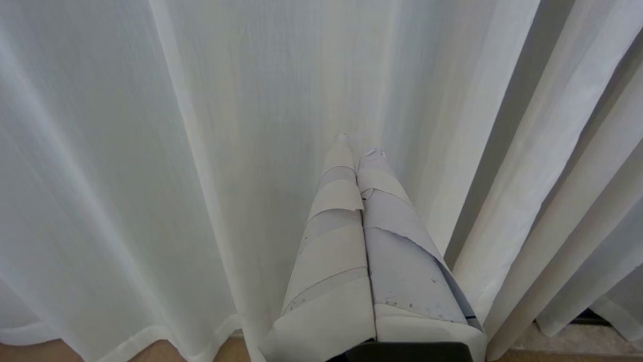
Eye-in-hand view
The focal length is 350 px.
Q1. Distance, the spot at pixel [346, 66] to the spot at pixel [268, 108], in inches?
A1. 4.4

